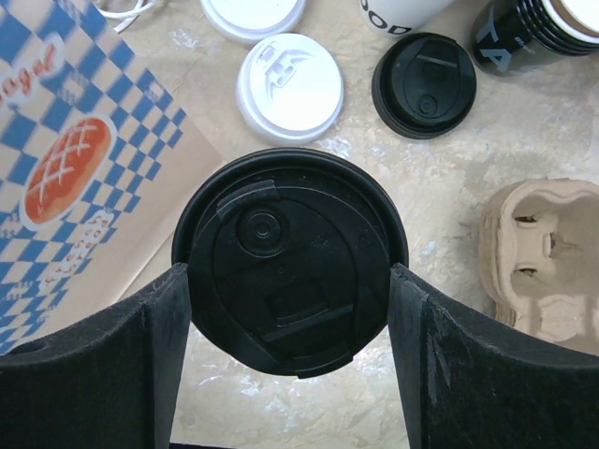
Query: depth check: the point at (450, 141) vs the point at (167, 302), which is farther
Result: the point at (450, 141)
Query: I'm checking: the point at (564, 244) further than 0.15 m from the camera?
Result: yes
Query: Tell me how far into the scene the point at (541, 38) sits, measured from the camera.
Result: 0.277 m
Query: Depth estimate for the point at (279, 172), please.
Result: 0.141 m
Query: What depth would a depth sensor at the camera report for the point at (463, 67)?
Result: 0.343 m
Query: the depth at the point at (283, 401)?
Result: 0.369 m
